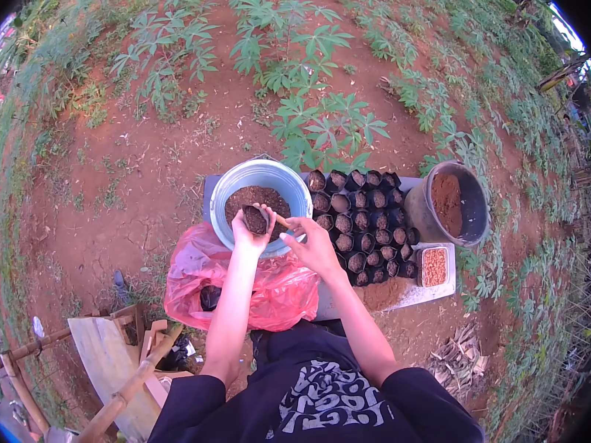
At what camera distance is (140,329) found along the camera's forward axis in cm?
109.7

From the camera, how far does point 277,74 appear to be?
3.919ft

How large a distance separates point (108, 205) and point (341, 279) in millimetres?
1835

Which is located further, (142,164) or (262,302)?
(142,164)

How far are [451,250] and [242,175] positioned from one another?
2.871 feet

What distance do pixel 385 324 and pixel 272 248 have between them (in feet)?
4.633

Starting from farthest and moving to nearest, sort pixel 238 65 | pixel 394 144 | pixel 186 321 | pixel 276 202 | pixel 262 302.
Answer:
pixel 394 144 > pixel 238 65 > pixel 276 202 > pixel 262 302 > pixel 186 321

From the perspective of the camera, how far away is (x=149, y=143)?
1.455 m

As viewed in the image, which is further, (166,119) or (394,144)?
(394,144)

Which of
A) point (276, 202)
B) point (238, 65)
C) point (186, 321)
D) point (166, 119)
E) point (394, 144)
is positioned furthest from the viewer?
point (394, 144)

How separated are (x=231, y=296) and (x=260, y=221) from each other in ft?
0.548

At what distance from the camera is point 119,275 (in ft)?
4.108

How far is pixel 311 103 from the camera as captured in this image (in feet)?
5.202

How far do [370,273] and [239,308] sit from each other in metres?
0.451

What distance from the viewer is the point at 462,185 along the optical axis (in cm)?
70.4

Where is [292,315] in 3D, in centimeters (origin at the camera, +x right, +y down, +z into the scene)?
(-0.8, 25.8, 58.6)

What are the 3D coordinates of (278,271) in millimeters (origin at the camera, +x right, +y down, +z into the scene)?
(-47, 135, 604)

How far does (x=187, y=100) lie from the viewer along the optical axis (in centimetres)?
140.9

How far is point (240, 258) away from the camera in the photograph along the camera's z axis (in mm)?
449

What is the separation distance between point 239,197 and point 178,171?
110.0 centimetres

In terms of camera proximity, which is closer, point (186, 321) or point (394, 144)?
point (186, 321)

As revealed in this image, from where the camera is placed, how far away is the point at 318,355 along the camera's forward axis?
443mm

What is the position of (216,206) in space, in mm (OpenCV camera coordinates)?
(-205, -41, 563)
